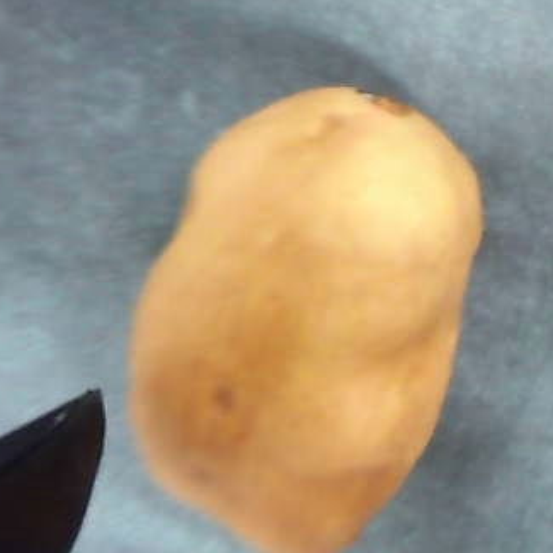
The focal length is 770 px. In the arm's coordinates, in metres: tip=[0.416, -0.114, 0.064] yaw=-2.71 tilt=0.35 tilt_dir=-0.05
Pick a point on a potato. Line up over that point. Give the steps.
Potato: pixel (310, 319)
Going straight down, the gripper lands at: (370, 407)
Gap right in the picture: about -0.009 m
Gap up in the picture: about 0.015 m
Picture right, in the arm's axes = (cos(yaw), sin(yaw)) = (cos(-2.71), sin(-2.71)) = (-0.908, -0.418)
Picture up, in the arm's axes = (-sin(yaw), cos(yaw)) = (0.418, -0.908)
Move = gap right * picture right + gap up * picture up = -0.009 * (-0.908, -0.418) + 0.015 * (0.418, -0.908) = (0.014, -0.010) m
Target = tip + move = (0.416, -0.114) + (0.014, -0.010) = (0.430, -0.124) m
Length of the move = sqrt(0.014^2 + (-0.010)^2) = 0.017 m
Lined up before moving (within 0.02 m)? 0.017 < 0.02, so yes
